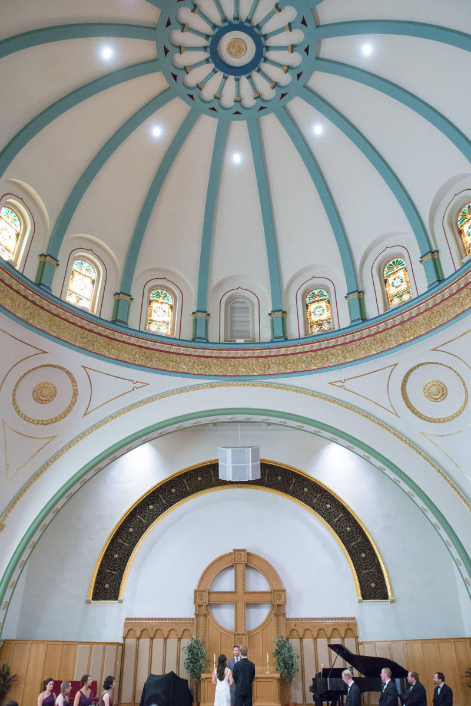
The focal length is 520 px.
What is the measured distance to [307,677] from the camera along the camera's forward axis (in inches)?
492

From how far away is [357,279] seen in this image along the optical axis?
484 inches

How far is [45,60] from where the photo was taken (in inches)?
389

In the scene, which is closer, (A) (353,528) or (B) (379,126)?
(B) (379,126)

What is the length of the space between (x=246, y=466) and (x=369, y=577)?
4394mm

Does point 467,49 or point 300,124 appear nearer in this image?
point 467,49

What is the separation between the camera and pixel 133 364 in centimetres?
1162

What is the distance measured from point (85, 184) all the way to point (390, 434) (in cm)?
862

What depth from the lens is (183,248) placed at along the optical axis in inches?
518

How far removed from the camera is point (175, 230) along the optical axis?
1302 centimetres

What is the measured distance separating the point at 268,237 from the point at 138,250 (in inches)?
127

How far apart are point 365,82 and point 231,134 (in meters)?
3.21

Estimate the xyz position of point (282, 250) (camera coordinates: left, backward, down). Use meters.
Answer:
(-1.18, -13.17, -2.58)

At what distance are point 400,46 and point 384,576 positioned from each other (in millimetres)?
11784

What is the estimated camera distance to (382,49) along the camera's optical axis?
33.6ft

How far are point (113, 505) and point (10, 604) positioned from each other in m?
3.13

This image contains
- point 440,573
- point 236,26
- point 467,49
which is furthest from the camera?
point 440,573

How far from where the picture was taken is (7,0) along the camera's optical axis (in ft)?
28.4

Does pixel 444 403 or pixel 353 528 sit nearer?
pixel 444 403

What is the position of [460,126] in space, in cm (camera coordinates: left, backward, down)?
(-436, -1010, -439)

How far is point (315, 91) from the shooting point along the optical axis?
11516 millimetres

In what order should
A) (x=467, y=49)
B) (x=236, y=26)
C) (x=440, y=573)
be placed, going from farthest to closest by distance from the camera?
(x=440, y=573)
(x=236, y=26)
(x=467, y=49)

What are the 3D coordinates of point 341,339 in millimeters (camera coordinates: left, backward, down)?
(-2386, -11703, -311)
